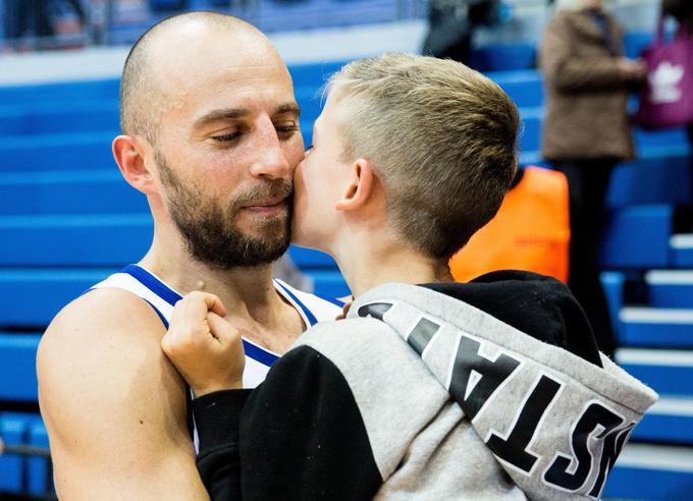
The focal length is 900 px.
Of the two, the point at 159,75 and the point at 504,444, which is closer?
the point at 504,444

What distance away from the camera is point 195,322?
1.20 metres

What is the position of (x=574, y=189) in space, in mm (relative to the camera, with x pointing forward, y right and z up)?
(3824, 972, 259)

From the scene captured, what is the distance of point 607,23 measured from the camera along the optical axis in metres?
3.90

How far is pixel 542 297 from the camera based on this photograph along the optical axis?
1.17 metres

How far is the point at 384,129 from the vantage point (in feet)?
4.17

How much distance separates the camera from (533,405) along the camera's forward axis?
1.11 m

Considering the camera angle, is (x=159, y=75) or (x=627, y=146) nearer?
(x=159, y=75)

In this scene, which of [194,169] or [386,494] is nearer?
[386,494]

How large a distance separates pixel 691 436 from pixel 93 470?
3032mm

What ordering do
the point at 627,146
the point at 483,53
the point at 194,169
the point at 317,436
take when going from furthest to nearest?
the point at 483,53 → the point at 627,146 → the point at 194,169 → the point at 317,436

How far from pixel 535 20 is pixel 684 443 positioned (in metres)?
3.22

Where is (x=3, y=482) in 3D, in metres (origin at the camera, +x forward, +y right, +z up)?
(4.15, -1.59, -1.07)

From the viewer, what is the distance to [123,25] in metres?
7.69

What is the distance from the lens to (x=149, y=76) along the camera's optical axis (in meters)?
1.46

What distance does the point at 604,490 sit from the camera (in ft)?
12.0

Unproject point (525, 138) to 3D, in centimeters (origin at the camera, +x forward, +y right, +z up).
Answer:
(484, 97, 60)

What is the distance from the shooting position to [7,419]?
4.29m

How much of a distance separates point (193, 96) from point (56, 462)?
0.58 m

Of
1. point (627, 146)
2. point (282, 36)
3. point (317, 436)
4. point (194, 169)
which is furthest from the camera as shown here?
point (282, 36)

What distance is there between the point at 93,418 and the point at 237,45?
2.08 ft

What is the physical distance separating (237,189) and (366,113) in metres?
0.25

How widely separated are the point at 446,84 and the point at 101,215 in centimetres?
445
